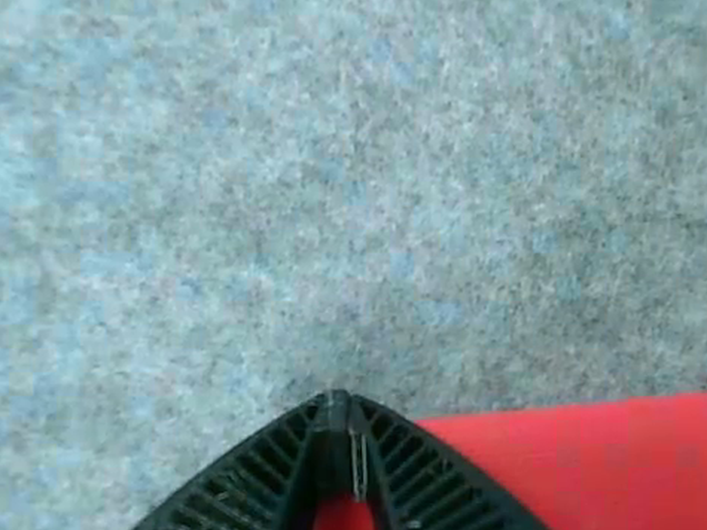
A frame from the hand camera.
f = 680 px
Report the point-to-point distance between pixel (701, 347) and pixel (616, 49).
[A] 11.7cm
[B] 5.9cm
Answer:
B
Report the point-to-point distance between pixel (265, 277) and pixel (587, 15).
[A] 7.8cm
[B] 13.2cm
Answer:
A
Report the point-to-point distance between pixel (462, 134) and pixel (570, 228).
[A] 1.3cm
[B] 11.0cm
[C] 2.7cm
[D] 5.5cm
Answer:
C
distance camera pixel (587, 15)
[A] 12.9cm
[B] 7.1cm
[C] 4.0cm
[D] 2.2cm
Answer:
A
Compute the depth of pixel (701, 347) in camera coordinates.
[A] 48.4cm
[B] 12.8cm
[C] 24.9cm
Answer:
B
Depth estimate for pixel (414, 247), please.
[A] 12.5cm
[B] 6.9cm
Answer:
A
